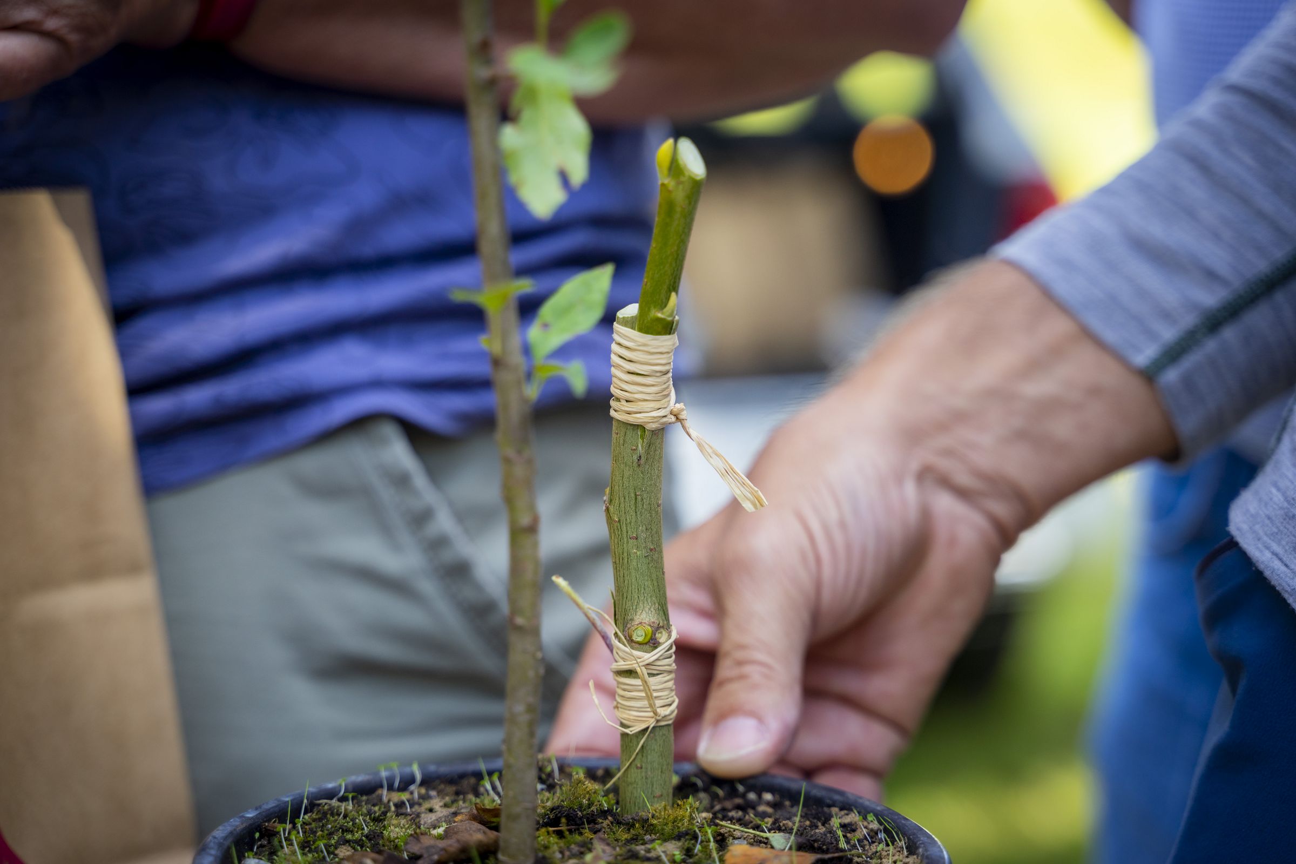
Input: From this vantage point, how far off is the khaki pants?
Output: It's roughly 56.9 centimetres from the lens.
Input: Can you tell how far the grafted stem near 646,476 is from the camera?
Output: The grafted stem near 646,476 sits about 44.9 centimetres away.
Input: If I'm looking through this camera, how far away is the raffia knot near 660,403?
Output: Roughly 44.1 centimetres from the viewpoint.
Input: what depth is the surface at 964,594 at
Output: That's 61.1 centimetres.
Input: Give the depth of the surface at 363,14 relative to the camera.
Output: That's 54.1 centimetres.
